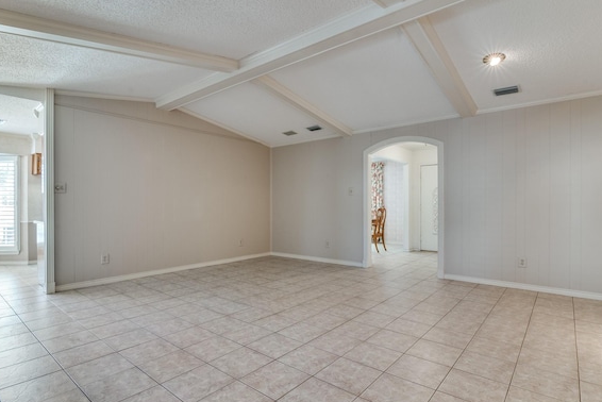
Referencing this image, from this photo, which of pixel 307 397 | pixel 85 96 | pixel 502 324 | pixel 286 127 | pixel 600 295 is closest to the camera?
pixel 307 397

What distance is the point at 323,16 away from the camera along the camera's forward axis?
2.80m

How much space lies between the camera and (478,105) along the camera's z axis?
14.4 ft

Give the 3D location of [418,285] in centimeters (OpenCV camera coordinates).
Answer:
(165, 119, 445)

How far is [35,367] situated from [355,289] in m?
3.26

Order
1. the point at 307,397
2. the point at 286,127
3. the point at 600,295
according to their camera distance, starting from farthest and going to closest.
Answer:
the point at 286,127
the point at 600,295
the point at 307,397

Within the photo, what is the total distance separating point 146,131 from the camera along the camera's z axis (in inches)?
203

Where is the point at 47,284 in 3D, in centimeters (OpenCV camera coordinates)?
(-324, 107, 418)

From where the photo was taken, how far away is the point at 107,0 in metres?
2.47

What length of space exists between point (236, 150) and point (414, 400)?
546 cm

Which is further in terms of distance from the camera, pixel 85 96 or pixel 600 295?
pixel 85 96

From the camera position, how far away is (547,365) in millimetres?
2245

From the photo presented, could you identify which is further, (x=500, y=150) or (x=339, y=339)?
(x=500, y=150)

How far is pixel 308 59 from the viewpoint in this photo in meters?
3.56

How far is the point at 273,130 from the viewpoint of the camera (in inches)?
242

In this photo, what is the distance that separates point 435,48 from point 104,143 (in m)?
4.51

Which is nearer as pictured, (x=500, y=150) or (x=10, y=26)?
(x=10, y=26)

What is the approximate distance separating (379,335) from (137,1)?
11.0 feet

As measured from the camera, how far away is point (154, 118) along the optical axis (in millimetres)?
5237

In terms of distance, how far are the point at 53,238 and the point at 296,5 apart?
13.6ft

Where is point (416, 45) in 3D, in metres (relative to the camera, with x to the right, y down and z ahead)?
(1.08, -1.45, 2.96)

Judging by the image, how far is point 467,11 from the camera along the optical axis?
2572 millimetres

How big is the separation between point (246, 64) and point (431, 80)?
2180 millimetres
